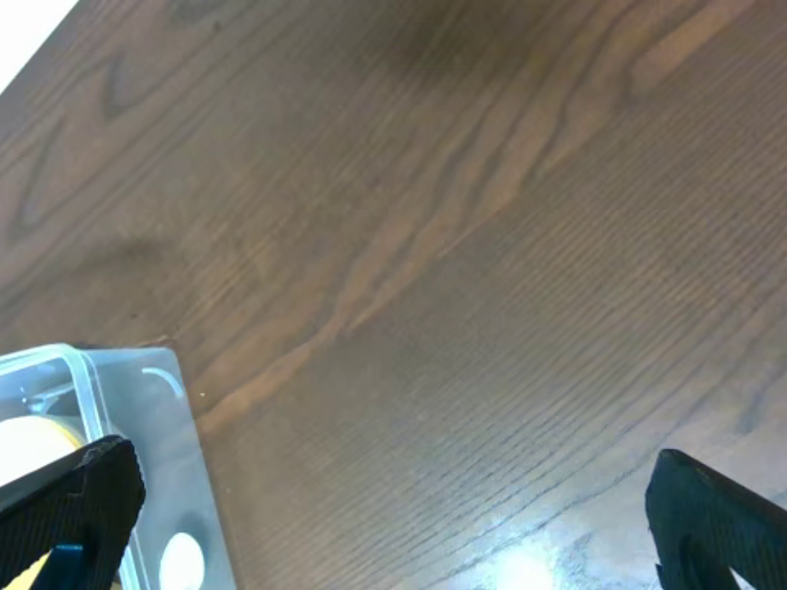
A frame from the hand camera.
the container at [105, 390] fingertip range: 27 centimeters
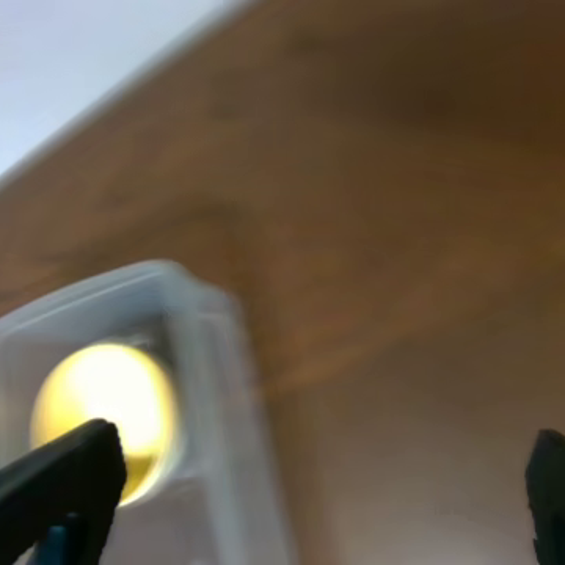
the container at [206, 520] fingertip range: 36 centimeters
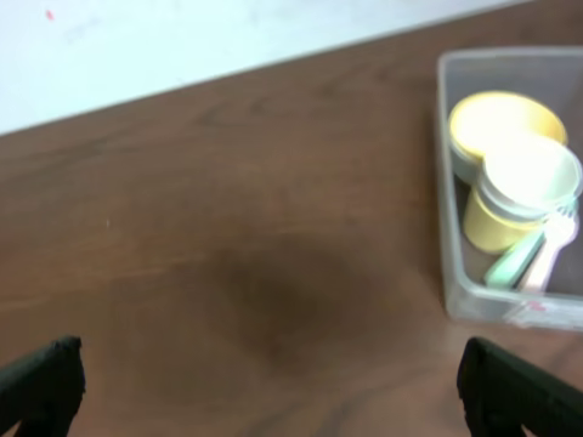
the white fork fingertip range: 45 centimeters
